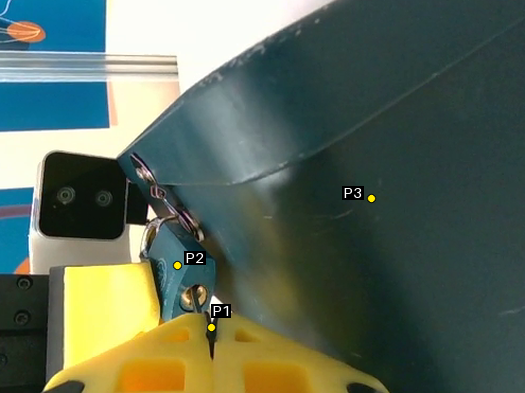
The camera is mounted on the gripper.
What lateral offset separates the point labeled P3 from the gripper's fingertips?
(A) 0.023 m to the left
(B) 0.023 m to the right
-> B
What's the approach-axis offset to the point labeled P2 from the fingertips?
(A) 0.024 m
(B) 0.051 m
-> A
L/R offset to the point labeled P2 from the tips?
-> 0.010 m to the left.
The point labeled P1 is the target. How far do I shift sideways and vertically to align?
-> 0.001 m to the left, then 0.010 m up.
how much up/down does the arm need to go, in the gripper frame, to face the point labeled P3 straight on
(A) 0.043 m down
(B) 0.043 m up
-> B
